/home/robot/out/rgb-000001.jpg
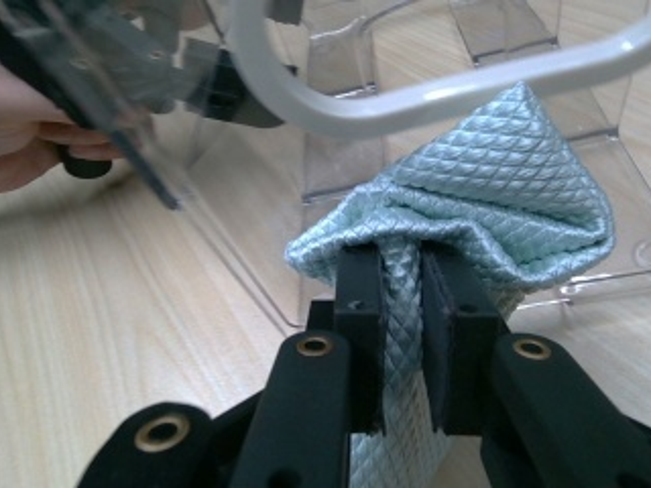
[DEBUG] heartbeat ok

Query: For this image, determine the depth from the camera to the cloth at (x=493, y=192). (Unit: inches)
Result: 3.6
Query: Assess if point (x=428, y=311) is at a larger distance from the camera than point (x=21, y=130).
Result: No.
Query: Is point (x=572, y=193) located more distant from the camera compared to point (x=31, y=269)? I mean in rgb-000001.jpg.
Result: No.
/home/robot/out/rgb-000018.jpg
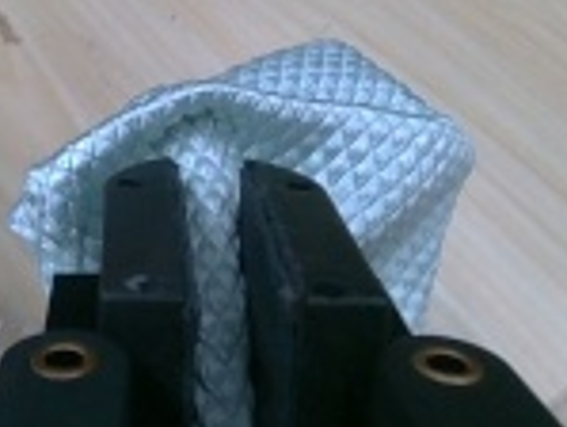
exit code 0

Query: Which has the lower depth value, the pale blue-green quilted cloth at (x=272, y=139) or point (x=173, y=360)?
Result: point (x=173, y=360)
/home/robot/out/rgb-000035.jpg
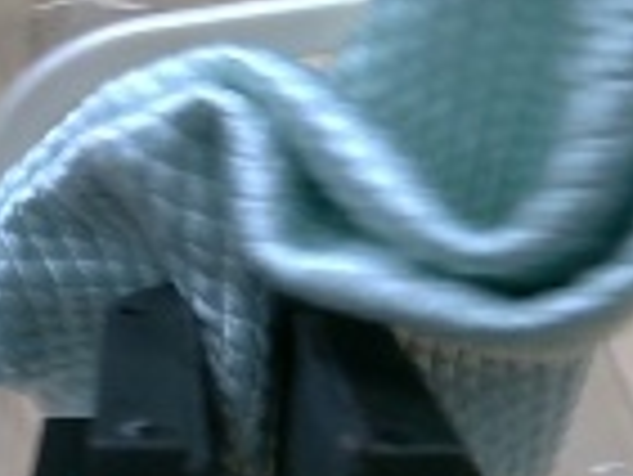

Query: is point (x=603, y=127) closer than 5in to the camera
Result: Yes.
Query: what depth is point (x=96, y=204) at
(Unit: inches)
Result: 3.6
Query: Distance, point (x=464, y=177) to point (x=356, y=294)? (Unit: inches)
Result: 0.6
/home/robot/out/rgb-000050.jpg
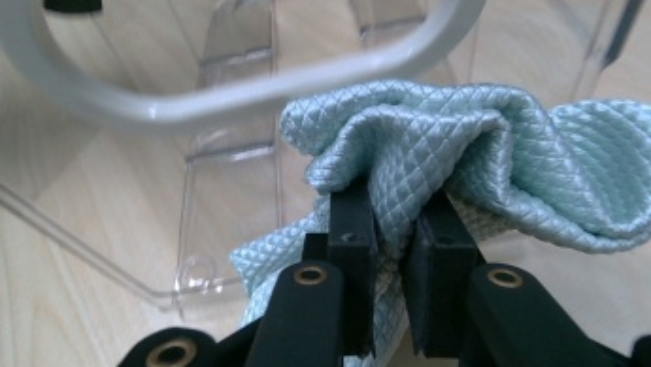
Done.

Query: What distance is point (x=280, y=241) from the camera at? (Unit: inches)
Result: 4.4
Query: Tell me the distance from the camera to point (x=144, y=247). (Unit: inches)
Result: 7.5
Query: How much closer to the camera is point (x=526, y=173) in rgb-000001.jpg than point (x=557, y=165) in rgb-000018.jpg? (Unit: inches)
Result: 8.3
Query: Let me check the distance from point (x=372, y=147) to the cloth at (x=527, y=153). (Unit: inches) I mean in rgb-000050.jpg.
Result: 1.3
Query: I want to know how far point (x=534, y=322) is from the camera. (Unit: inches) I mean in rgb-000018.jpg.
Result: 10.5
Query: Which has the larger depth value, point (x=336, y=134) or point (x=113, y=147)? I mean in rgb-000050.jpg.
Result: point (x=113, y=147)
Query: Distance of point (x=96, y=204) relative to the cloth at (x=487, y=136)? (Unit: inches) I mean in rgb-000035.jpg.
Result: 1.4
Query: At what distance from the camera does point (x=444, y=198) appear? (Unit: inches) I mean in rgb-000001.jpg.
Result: 3.7
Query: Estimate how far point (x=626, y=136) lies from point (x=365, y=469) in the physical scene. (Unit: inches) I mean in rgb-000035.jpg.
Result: 1.4
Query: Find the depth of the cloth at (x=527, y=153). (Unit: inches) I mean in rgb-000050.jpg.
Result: 3.3
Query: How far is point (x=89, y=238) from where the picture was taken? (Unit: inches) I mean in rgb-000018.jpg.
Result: 4.0
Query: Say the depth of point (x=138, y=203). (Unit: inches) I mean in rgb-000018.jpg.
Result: 3.5
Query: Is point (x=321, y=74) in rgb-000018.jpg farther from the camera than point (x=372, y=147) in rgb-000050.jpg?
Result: Yes.
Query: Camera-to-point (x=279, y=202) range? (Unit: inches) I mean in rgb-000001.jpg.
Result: 8.8
